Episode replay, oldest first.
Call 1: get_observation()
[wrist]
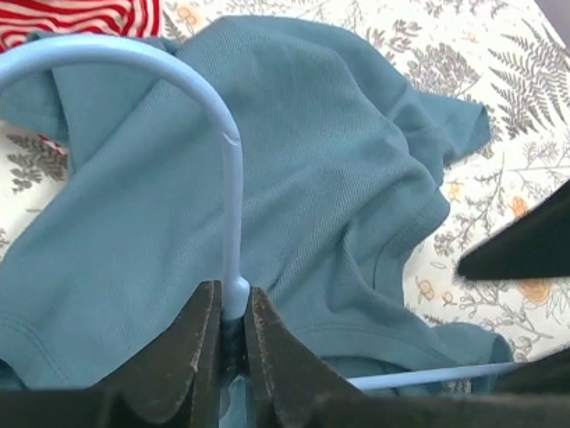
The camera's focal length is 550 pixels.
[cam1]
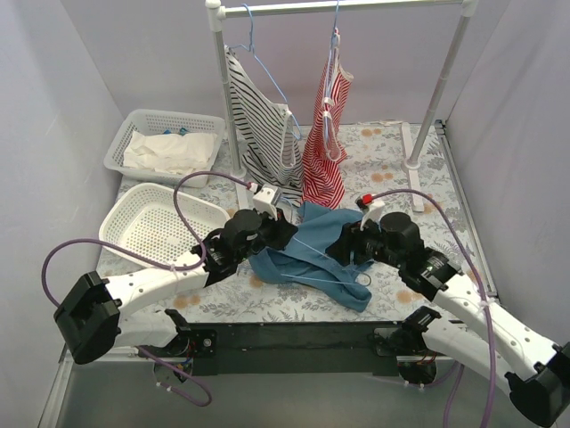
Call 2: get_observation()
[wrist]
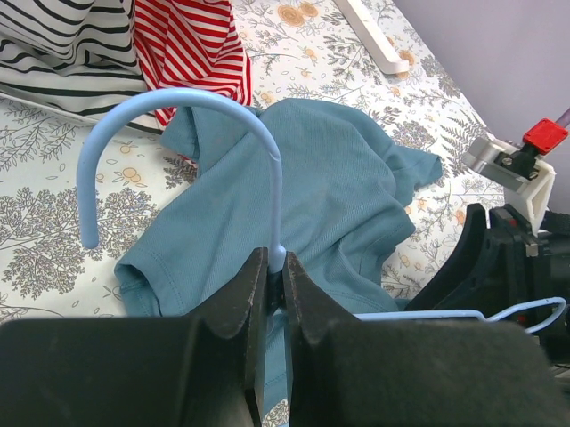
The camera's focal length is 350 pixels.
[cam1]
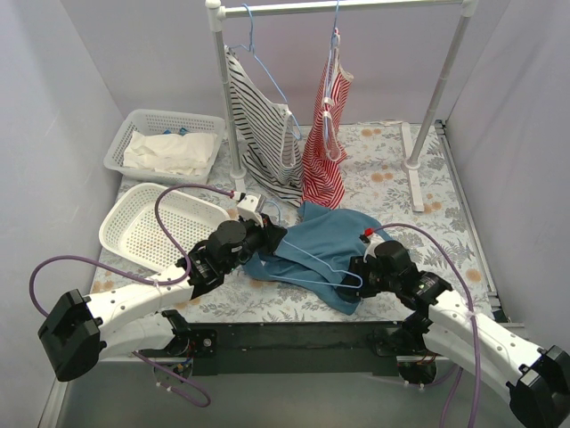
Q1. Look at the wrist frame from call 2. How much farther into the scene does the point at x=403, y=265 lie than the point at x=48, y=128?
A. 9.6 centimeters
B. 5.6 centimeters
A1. A. 9.6 centimeters

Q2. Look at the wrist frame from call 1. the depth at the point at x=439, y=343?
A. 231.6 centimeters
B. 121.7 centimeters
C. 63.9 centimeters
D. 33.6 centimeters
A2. D. 33.6 centimeters

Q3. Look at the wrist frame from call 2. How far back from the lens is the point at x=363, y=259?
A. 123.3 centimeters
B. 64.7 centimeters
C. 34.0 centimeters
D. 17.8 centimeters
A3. C. 34.0 centimeters

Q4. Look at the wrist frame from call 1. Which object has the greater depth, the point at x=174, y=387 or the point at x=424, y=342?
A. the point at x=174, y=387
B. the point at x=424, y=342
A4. B. the point at x=424, y=342

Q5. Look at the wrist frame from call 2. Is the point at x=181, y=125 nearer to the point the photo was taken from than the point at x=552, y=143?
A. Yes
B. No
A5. B. No

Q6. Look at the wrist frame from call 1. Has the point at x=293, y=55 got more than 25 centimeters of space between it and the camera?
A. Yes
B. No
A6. A. Yes

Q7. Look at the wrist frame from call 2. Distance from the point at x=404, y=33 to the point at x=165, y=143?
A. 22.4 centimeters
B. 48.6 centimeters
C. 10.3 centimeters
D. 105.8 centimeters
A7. B. 48.6 centimeters

